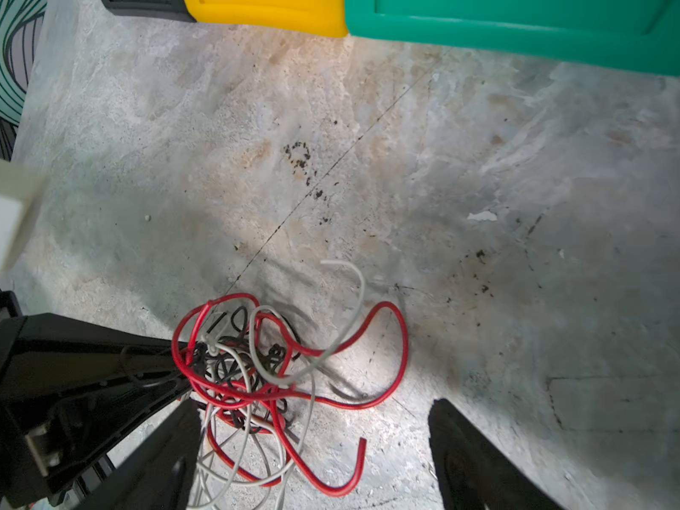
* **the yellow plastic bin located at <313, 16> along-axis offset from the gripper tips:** 0.11 m
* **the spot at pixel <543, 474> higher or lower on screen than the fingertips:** lower
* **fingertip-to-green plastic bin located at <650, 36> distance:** 0.15 m
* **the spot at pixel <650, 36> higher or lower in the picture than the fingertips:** higher
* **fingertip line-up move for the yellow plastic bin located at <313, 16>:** 0.00 m right / 0.12 m up
